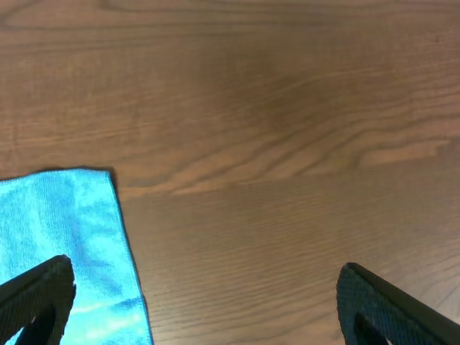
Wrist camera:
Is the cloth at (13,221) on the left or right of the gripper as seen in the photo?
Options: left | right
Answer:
left
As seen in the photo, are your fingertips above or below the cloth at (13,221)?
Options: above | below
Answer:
below
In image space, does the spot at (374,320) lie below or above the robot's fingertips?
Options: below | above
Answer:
below
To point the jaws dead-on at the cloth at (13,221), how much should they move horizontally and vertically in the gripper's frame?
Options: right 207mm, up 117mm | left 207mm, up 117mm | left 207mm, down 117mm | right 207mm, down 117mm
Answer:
left 207mm, down 117mm
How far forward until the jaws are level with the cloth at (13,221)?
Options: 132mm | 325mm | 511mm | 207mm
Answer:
207mm
